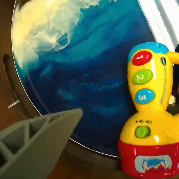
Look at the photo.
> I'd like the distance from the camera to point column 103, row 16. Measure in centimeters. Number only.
24.2
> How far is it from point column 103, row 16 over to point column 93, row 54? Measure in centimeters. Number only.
5.6
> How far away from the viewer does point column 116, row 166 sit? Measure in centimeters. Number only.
22.4
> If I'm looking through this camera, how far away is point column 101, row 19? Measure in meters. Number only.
0.243
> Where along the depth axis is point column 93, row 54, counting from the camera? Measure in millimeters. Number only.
248
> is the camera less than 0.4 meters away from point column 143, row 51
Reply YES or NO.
YES
